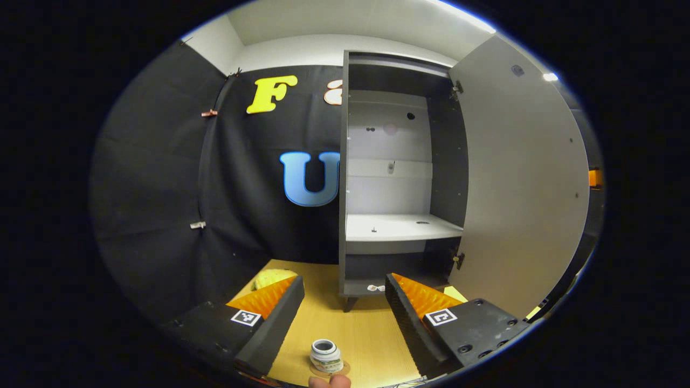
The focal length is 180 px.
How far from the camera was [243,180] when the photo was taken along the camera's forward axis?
2.596ft

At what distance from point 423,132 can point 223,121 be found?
3.520 feet

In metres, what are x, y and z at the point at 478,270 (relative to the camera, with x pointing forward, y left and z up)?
(0.289, -0.333, -0.210)

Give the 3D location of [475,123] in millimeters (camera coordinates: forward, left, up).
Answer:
(319, -350, 217)

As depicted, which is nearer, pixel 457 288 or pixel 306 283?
pixel 457 288

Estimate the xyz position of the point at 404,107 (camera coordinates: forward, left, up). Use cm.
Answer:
(62.7, -26.4, 43.6)

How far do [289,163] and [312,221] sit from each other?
1.129 feet

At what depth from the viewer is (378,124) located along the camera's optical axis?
63.8cm

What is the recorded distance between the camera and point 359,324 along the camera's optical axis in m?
0.397

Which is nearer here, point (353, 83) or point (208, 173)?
point (353, 83)

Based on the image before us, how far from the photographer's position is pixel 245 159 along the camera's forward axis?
78.3cm

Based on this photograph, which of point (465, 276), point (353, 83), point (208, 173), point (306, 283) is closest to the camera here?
point (465, 276)

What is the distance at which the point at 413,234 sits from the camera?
1.323 ft

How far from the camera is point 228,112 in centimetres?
74.6

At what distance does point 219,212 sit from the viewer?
2.561ft

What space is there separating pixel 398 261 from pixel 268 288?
1.942 feet

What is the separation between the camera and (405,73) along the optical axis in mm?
397

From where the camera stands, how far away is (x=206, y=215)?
0.740 m

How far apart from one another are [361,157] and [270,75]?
871 mm

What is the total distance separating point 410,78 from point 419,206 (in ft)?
1.867

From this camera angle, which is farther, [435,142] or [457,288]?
[435,142]

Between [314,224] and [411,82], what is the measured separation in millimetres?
830

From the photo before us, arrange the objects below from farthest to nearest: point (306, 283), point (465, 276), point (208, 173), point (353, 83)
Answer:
point (208, 173), point (306, 283), point (353, 83), point (465, 276)
